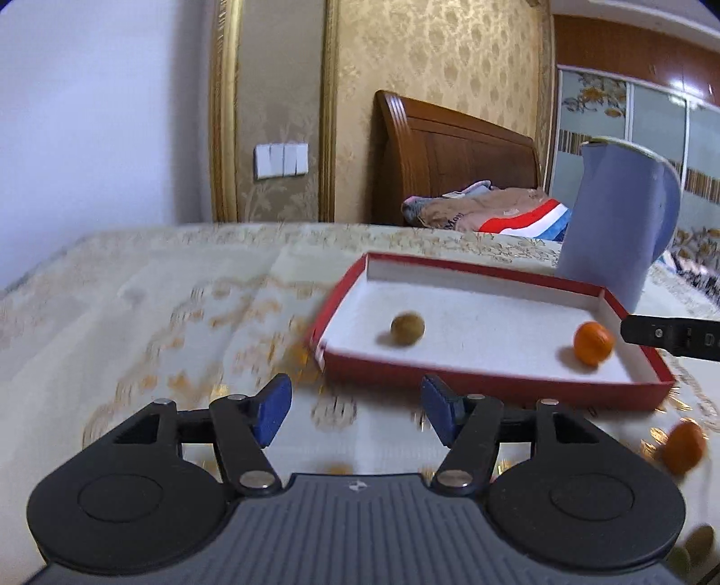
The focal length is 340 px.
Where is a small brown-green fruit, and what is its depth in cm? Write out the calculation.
Position in the image: (407, 329)
Edge pixels: (389, 329), (425, 329)
Apparent size = 425 − 389 = 36 px
True size ≈ 3.1 cm
Depth = focal length × true size ÷ apparent size = 340 × 3.1 ÷ 36 = 29.3 cm
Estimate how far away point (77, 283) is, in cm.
37.2
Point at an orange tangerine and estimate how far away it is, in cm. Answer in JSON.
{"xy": [593, 342], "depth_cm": 25.7}
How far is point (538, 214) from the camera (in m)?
1.399
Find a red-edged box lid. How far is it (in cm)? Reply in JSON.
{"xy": [495, 387], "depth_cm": 22.1}
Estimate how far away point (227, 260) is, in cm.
45.8
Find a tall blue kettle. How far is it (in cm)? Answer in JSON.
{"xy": [617, 221], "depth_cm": 33.9}
